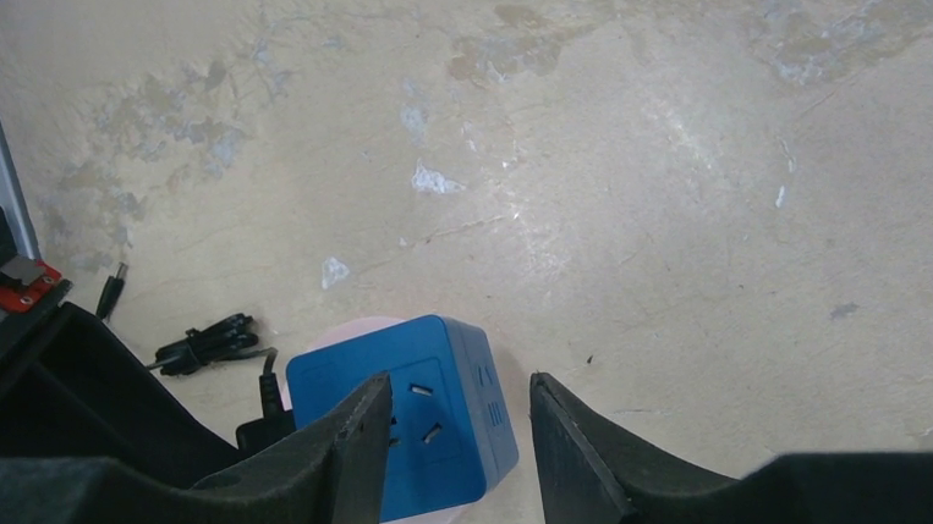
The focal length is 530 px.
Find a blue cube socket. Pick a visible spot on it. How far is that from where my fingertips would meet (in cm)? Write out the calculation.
Where the fingertips would meet: at (460, 385), depth ≈ 14.8 cm
Blue cube socket: at (451, 439), depth ≈ 16.2 cm
Ahead = object depth - fingertip depth = 16.2 - 14.8 = 1.4 cm
Right of the fingertips ≈ -0.3 cm
Down from the fingertips ≈ 1.9 cm
Straight-line distance = √(ahead² + right² + down²) = √(1.4² + (-0.3)² + 1.9²) = 2.4 cm
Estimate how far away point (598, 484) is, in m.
0.07
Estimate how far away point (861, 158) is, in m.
0.22
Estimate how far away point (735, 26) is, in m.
0.24
